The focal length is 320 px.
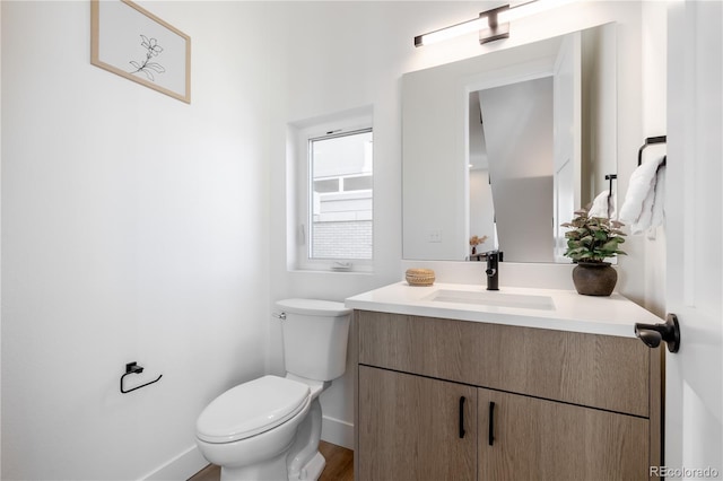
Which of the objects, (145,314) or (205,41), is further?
(205,41)

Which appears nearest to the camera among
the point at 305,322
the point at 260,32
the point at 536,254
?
the point at 536,254

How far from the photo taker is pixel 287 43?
6.46 feet

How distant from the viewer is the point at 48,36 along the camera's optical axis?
42.9 inches

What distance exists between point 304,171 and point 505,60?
4.11 ft

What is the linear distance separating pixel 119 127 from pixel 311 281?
115 cm

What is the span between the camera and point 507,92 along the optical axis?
4.66ft

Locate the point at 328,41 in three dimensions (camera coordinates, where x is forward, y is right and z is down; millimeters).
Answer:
(1824, -192, -1149)

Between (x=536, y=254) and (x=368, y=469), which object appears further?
(x=536, y=254)

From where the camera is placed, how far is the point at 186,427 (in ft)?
5.03

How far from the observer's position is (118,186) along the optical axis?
129 cm

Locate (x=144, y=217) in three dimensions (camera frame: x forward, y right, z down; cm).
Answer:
(138, -95, -10)

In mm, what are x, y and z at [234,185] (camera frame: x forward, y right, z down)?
(1821, -731, -315)

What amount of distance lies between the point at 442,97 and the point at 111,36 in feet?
4.67

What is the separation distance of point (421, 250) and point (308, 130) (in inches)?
43.1

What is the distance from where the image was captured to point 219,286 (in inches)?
68.0

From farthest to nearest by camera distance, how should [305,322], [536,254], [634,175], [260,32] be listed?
[260,32] > [305,322] > [536,254] > [634,175]

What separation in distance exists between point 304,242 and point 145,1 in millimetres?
1381

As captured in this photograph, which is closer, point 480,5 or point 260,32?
point 480,5

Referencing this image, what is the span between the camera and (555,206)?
4.39ft

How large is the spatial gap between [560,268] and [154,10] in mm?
2089

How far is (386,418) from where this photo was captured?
106 cm

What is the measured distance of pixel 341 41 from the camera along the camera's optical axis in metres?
1.78
